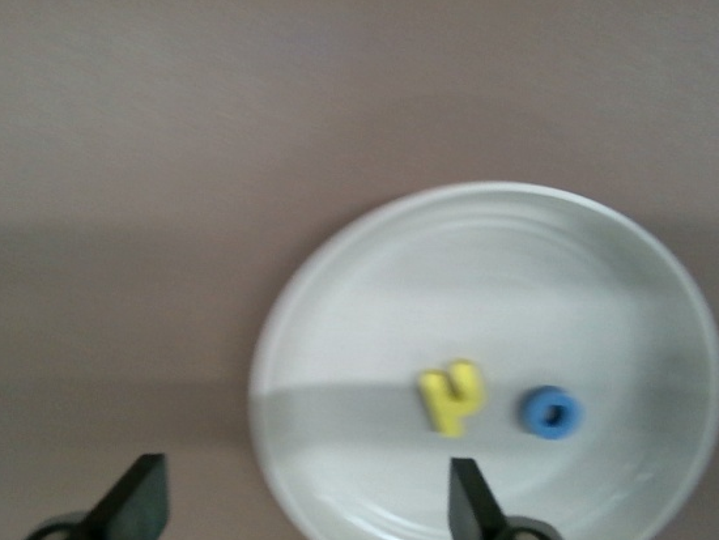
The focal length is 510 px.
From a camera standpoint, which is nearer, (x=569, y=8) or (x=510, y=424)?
(x=569, y=8)

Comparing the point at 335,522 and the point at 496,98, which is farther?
the point at 335,522

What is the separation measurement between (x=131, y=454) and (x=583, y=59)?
11.10 inches

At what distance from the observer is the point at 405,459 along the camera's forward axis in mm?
245

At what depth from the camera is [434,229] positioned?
21.8 cm

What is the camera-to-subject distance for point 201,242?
23.1cm

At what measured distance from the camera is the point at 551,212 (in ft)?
0.689

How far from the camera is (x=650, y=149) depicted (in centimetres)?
22.0

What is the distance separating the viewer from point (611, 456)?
240mm

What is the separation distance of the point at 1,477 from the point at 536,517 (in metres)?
0.279

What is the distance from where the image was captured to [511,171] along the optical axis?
0.731ft

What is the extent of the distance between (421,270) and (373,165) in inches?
1.99

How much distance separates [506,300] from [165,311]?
0.159 m

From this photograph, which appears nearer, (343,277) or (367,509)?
(343,277)

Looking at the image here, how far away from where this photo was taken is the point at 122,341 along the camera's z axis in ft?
0.794

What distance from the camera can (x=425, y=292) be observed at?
9.02 inches

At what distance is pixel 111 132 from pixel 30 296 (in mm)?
90

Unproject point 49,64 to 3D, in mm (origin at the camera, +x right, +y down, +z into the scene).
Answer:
(-135, -89, 216)

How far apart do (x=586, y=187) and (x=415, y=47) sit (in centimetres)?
9.5

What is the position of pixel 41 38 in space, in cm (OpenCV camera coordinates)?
(-13.6, -9.9, 21.4)

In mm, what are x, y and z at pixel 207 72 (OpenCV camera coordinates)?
(-65, -84, 216)
